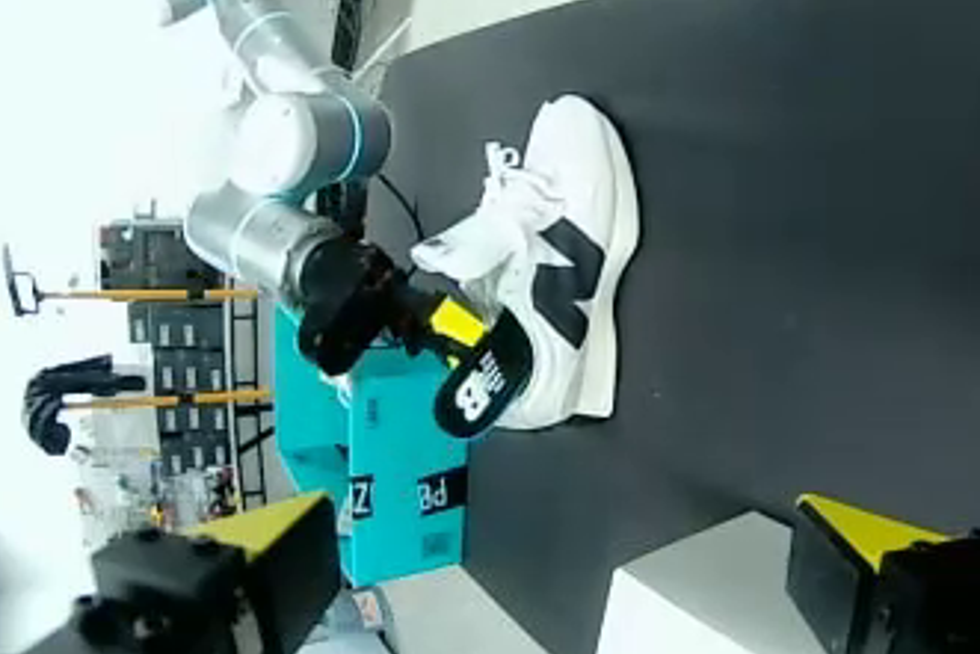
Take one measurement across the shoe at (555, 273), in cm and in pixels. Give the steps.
Real size ≈ 23.7 cm
Endpoints: (489, 146), (615, 387)
Size in pixels = √((615 − 489)² + (387 − 146)²) = 272 px
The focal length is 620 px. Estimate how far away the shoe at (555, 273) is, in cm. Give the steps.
Depth = focal length × real size ÷ size in pixels = 620 × 23.7 ÷ 272 = 54.0 cm
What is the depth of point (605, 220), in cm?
49.2
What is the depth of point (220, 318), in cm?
273.7
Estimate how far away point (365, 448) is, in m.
0.660
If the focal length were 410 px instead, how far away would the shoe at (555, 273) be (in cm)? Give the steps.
Depth = focal length × real size ÷ size in pixels = 410 × 23.7 ÷ 272 = 35.7 cm
